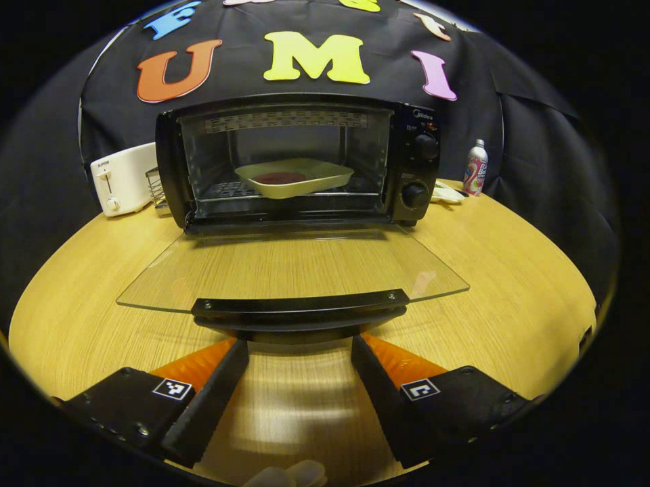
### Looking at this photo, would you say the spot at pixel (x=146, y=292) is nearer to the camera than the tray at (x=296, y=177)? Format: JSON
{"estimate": true}

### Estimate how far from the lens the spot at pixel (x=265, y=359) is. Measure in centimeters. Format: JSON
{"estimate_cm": 12.3}

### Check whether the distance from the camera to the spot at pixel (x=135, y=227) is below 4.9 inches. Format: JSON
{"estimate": false}

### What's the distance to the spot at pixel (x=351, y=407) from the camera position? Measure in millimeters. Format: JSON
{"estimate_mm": 95}

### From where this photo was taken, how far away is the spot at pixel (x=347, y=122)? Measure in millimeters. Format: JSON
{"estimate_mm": 256}

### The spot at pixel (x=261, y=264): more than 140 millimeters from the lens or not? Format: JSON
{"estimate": true}

